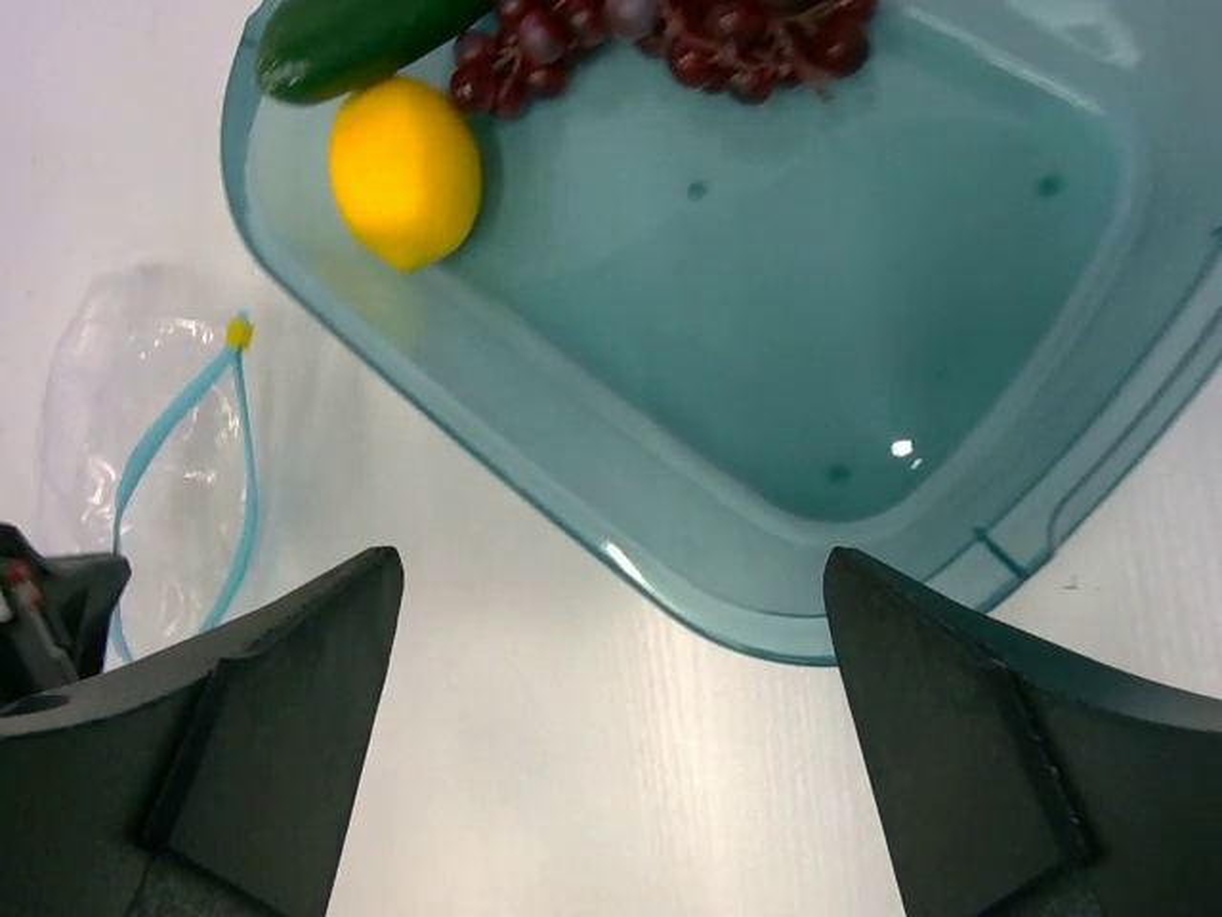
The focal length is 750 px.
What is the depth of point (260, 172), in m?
0.32
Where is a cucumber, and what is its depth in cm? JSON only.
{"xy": [325, 48], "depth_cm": 30.0}
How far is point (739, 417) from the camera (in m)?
0.32
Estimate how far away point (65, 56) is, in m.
0.50
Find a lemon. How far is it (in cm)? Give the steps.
Pixel: (405, 153)
Endpoints: (339, 206), (472, 139)
Apparent size = √((472 - 339)² + (206 - 139)²) = 149 px
True size ≈ 6.6 cm
Depth = focal length × true size / apparent size = 750 × 6.6 / 149 = 33.2 cm
